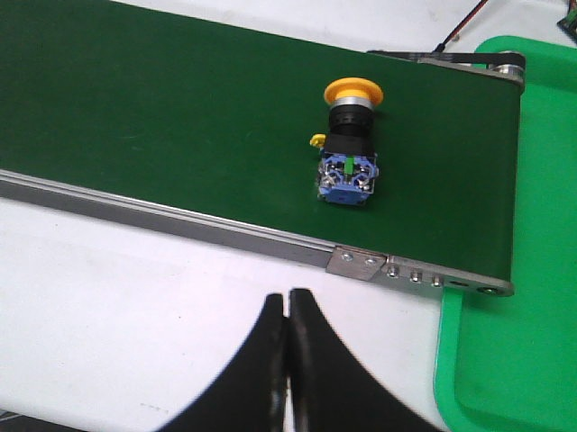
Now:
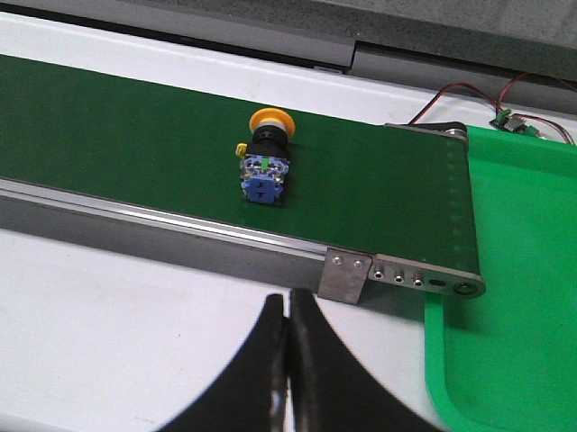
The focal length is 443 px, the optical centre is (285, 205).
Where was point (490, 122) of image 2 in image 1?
[559, 24]
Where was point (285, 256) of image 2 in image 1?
[287, 245]
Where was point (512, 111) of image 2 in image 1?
out of view
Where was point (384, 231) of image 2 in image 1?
[403, 223]
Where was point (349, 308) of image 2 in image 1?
[359, 284]
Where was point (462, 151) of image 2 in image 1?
[515, 97]
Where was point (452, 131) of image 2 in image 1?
[505, 69]
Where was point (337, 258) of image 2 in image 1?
[346, 255]
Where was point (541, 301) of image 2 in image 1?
[576, 275]
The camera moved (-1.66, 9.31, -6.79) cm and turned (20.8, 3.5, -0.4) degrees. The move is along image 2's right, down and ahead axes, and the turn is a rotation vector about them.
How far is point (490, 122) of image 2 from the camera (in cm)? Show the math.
Same point in image 1: (559, 24)
Lens distortion: small
Without the rotation = (559, 24) rotated by (-20.8, -3.5, 0.4) degrees = (506, 199)
Shift in y = 199 - 122 = 77 px
Pixels from centre = 199 - 205 = -6 px
Depth = (focal length · move down - pixels from centre · move ahead) / shift = (443 · 9.31 - (-6) · (-6.79)) / 77 = (4124.33 - 40.74) / 77 = 4083.59 / 77 = 53.0 cm
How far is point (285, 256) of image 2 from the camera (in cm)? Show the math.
Same point in image 1: (287, 245)
Lens distortion: small
Without the rotation = (287, 245) rotated by (-20.8, -3.5, 0.4) degrees = (257, 421)
Shift in y = 421 - 256 = 165 px
Pixels from centre = 421 - 205 = 216 px
Depth = (focal length · move down - pixels from centre · move ahead) / shift = (443 · 9.31 - 216 · (-6.79)) / 165 = (4124.33 - (-1466.64)) / 165 = 5590.97 / 165 = 33.9 cm
